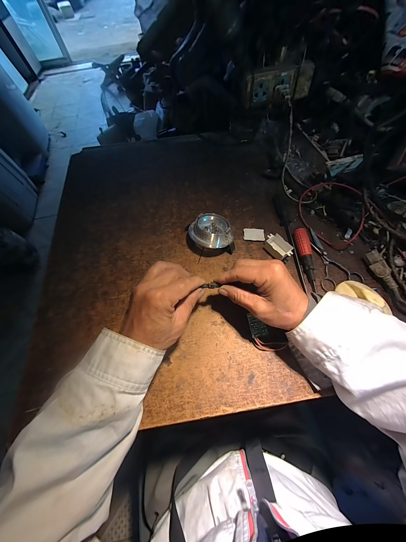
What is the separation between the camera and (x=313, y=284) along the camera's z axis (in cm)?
32.9

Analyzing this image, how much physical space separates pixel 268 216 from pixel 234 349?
27.0cm

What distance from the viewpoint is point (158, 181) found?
0.44 metres

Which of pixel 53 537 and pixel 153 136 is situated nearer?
pixel 53 537

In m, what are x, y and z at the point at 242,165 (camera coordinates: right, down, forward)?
(0.096, -0.256, 0.472)

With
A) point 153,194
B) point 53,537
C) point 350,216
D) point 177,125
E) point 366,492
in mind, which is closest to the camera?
point 53,537

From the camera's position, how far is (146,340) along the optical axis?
0.23m

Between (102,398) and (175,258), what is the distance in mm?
228

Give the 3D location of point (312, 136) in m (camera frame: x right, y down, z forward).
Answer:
(0.256, -0.314, 0.454)

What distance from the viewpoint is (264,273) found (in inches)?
9.22

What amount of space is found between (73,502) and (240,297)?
26.5 cm

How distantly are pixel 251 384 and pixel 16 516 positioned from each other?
0.26 meters

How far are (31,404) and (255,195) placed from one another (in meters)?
0.51

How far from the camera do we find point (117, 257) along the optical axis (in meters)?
0.36

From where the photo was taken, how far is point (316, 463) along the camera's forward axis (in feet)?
1.40

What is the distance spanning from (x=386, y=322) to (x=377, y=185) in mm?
315

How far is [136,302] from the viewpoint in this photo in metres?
0.23

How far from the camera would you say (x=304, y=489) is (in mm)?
372

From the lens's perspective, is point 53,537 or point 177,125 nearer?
point 53,537

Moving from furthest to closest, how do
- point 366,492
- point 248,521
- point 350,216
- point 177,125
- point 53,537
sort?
point 177,125, point 366,492, point 350,216, point 248,521, point 53,537

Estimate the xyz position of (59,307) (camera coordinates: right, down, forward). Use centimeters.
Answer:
(-24.0, 6.1, 32.4)

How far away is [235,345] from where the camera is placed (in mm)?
293

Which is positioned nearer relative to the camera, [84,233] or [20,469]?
[20,469]
